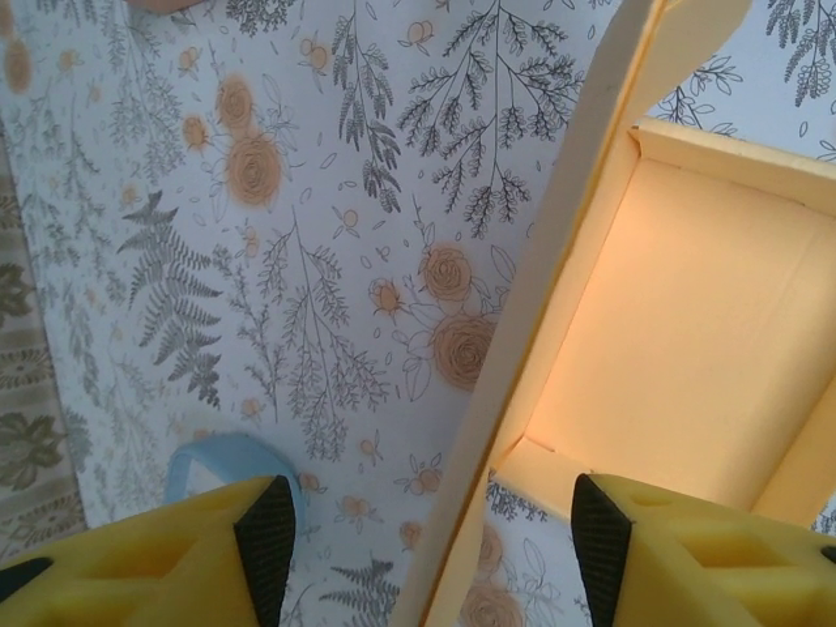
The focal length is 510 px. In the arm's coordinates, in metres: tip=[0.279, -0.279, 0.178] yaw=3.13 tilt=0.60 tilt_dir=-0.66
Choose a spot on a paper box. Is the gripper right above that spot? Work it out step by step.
Paper box: at (662, 355)
Where the gripper would land: (597, 354)
Error right in the image: about 0.027 m
Error up in the image: about 0.000 m
Image right, in the arm's axes = (cos(yaw), sin(yaw)) = (cos(3.13), sin(3.13)) = (-1.000, 0.012)
Image up, in the arm's axes = (-sin(yaw), cos(yaw)) = (-0.012, -1.000)
Move = error right * image right + error up * image up = 0.027 * (-1.000, 0.012) + 0.000 * (-0.012, -1.000) = (-0.027, 0.000) m
Target = tip + move = (0.279, -0.279) + (-0.027, 0.000) = (0.252, -0.279) m
Length of the move = sqrt((-0.027)^2 + 0.000^2) = 0.027 m
Lined up (within 0.02 m)? 0.027 >= 0.02, so no
